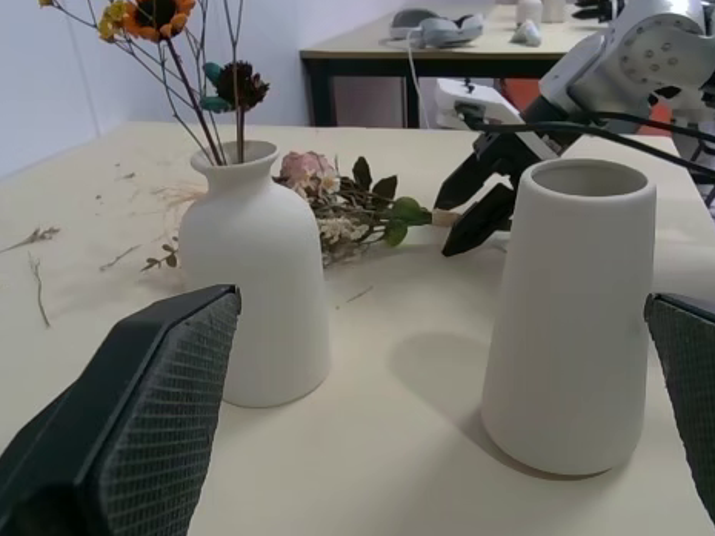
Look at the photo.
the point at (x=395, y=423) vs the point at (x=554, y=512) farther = the point at (x=395, y=423)
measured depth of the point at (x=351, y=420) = 33.5 centimetres
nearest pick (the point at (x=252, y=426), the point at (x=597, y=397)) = the point at (x=597, y=397)
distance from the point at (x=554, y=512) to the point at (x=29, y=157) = 78.0 centimetres
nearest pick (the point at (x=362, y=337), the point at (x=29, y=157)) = the point at (x=362, y=337)
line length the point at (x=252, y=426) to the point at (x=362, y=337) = 9.9 centimetres
